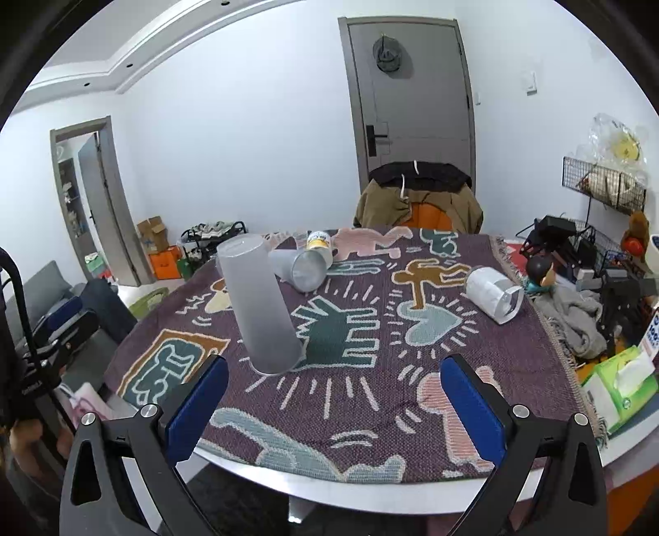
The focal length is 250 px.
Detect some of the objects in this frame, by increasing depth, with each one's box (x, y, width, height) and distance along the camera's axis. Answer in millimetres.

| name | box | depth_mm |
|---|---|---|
| patterned purple blanket | [106, 228, 486, 255] | 285 |
| frosted plastic cup | [216, 234, 86, 141] | 314 |
| white paper roll | [465, 267, 58, 57] | 352 |
| frosted plastic cup | [269, 249, 58, 44] | 494 |
| white bottle | [306, 231, 27, 37] | 575 |
| orange chair | [401, 203, 52, 28] | 1143 |
| brown jacket | [355, 180, 128, 54] | 1159 |
| cardboard box | [137, 216, 33, 38] | 2138 |

